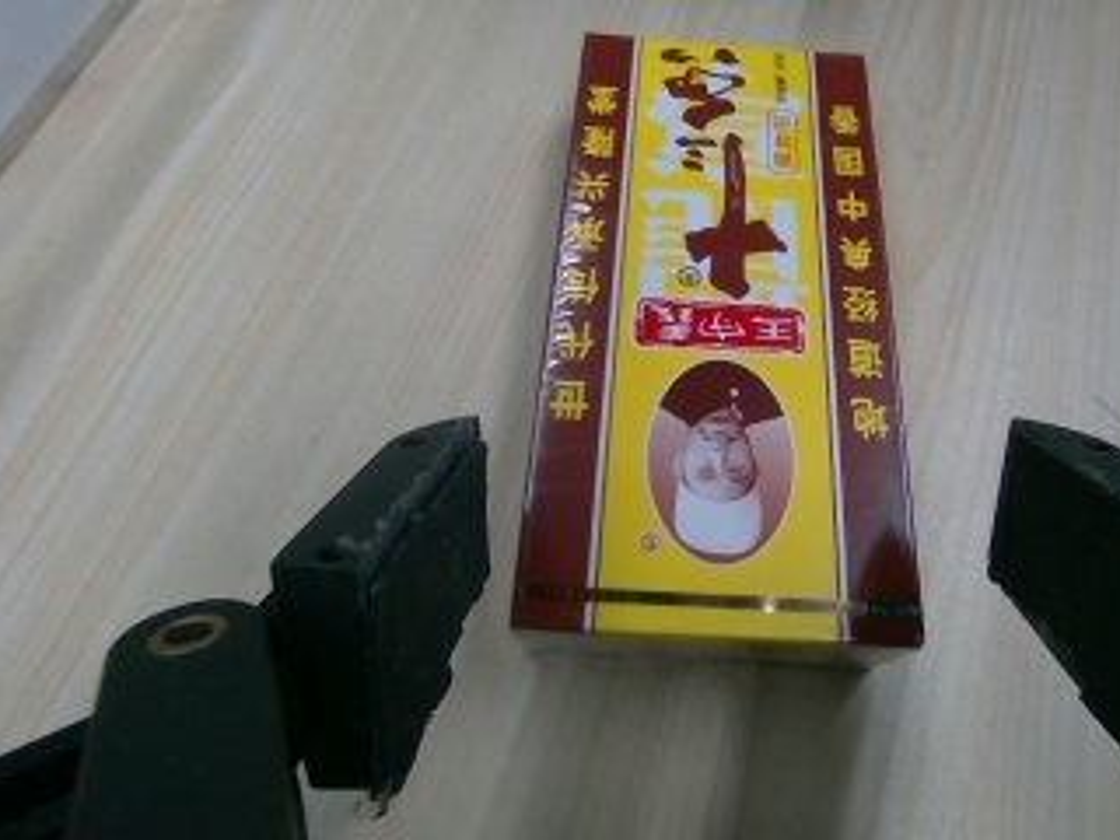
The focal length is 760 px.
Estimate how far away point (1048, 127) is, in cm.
18.6
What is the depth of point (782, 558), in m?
0.110
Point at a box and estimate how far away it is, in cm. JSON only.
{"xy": [719, 512], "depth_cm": 11.2}
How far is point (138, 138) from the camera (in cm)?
16.7
